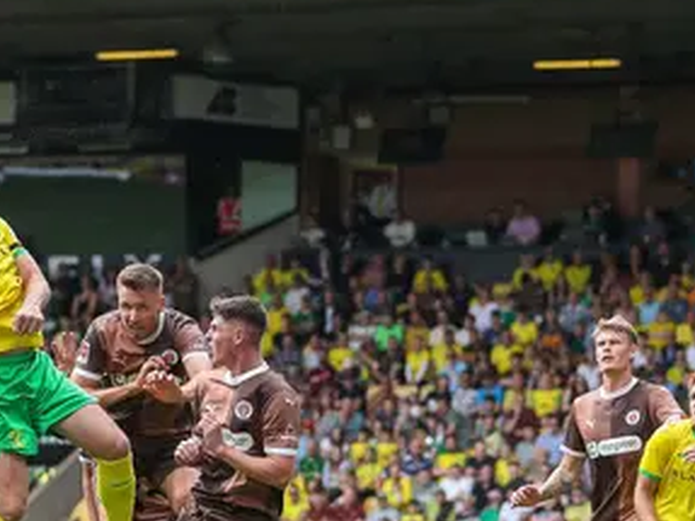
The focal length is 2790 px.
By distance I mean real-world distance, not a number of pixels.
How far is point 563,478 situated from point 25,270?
434cm

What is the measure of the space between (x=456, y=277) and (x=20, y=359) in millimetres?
26085

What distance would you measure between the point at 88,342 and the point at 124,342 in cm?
28

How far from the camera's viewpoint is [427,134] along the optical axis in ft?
142

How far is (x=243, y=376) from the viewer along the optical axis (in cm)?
1412

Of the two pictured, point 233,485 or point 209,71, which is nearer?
point 233,485

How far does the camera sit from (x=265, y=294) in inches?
1625

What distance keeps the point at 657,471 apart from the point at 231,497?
10.5ft

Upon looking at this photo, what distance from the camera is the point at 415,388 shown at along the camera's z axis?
3729 cm

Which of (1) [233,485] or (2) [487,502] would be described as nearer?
(1) [233,485]

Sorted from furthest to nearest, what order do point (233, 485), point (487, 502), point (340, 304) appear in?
point (340, 304), point (487, 502), point (233, 485)

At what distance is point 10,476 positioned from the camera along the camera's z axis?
46.0 ft

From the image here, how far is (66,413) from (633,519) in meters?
4.76

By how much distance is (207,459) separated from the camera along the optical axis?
47.4ft

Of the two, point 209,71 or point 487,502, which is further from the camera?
point 209,71

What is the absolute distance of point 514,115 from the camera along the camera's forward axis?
43.4 m

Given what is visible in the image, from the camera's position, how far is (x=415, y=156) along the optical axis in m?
43.3

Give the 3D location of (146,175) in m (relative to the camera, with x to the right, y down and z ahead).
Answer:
(-3.08, -1.30, 42.93)

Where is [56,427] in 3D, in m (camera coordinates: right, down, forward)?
(-1.47, 0.85, 14.18)

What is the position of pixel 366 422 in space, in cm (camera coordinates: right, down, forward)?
(26, 215, 3693)

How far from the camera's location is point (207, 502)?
14505 millimetres

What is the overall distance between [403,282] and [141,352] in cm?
2454

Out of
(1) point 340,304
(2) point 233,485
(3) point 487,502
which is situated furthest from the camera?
(1) point 340,304
